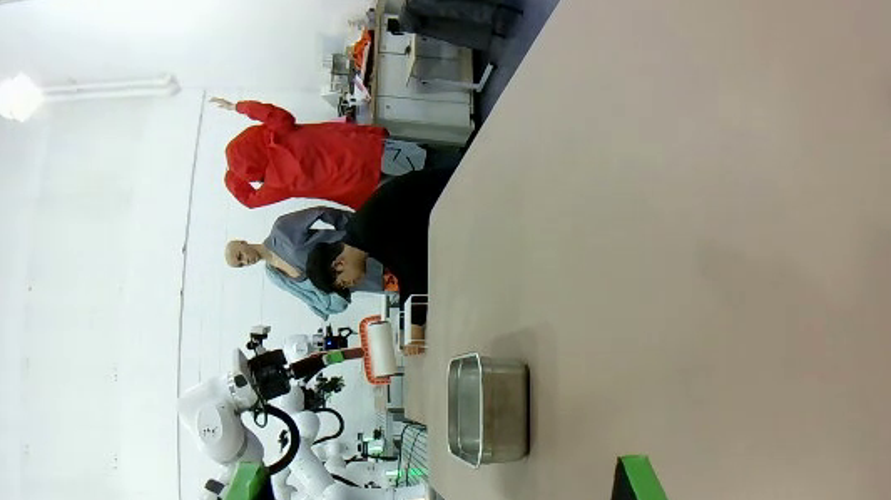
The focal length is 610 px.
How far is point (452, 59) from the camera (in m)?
4.051
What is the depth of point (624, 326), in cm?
44.1
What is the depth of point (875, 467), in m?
0.207
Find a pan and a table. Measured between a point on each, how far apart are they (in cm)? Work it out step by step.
Pan: pixel (490, 408), depth ≈ 61.5 cm
Table: pixel (717, 203), depth ≈ 33.0 cm
Gap across the image ≈ 20.0 cm
Depth gap = 61.5 - 33.0 = 28.5 cm
Straight-line distance = sqrt(gap across the image^2 + depth gap^2) = sqrt(20.0^2 + 28.5^2) = 34.8 cm
